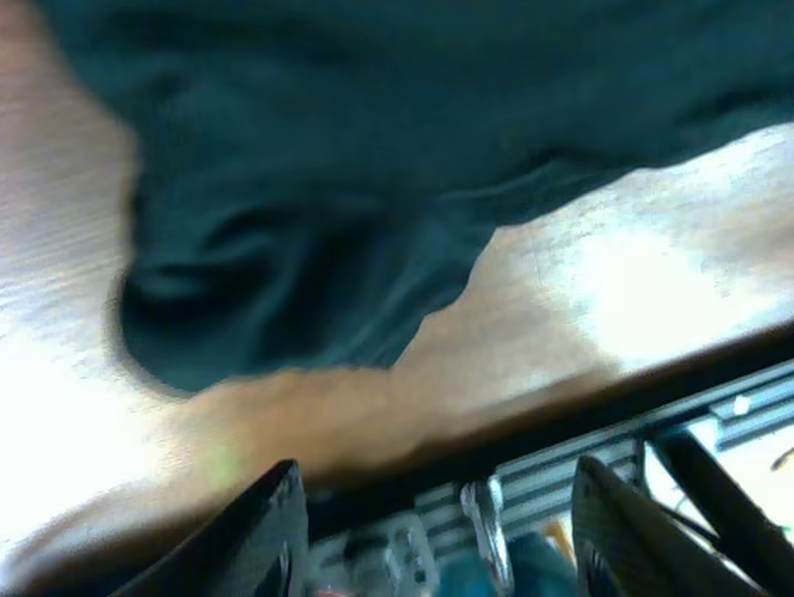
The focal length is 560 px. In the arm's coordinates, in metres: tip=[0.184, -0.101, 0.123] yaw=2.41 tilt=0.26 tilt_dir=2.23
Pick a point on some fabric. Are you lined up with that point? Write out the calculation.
Fabric: pixel (370, 120)
Where the gripper would land: (351, 211)
Gap right in the picture ≈ 0.009 m
Gap up in the picture ≈ 0.034 m
Picture right, in the arm's axes = (cos(yaw), sin(yaw)) = (cos(2.41), sin(2.41)) = (-0.744, 0.668)
Picture up, in the arm's axes = (-sin(yaw), cos(yaw)) = (-0.668, -0.744)
Move = gap right × picture right + gap up × picture up = 0.009 × (-0.744, 0.668) + 0.034 × (-0.668, -0.744) = (-0.029, -0.019) m
New position = tip + move = (0.184, -0.101) + (-0.029, -0.019) = (0.155, -0.120) m
Distance to move = √((-0.029)² + (-0.019)²) = 0.035 m
Lined up (within 0.02 m)? 0.035 ≥ 0.02, so no
